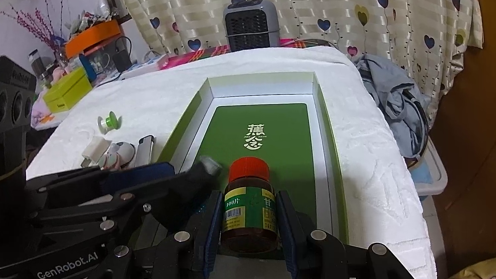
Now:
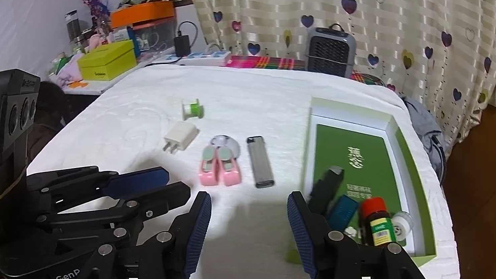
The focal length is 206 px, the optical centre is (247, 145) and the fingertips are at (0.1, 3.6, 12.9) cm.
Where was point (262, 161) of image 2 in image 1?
[144, 161]
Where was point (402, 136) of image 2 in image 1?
[322, 94]
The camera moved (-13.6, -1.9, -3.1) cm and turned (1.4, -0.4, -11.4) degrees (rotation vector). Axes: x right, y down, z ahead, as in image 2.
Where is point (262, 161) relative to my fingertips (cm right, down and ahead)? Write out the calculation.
Same point in image 1: (144, 161)
Lens distortion: too large to triangulate
Depth ≈ 24.3 cm
Right of the camera = (x − centre x) × depth / focal length = (262 − 247) × 24.3 / 206 = 1.8 cm
Down from the camera = (y − centre y) × depth / focal length = (161 − 145) × 24.3 / 206 = 1.9 cm
Offset = (right, down, depth) − fingertips = (1.8, 1.9, 24.3) − (0.1, 3.6, 12.9) = (1.7, -1.7, 11.4) cm
If I closed now, would that point be between the fingertips? no
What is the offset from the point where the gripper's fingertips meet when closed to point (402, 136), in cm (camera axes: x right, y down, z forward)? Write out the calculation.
Same point in image 1: (322, 94)
Lens distortion: too large to triangulate
Depth ≈ 23.5 cm
Right of the camera ≈ 22.5 cm
Down from the camera ≈ -1.3 cm
Offset = (right, down, depth) − fingertips = (22.5, -1.3, 23.5) − (0.1, 3.6, 12.9) = (22.4, -4.9, 10.6) cm
If I closed now, would that point be between the fingertips? no
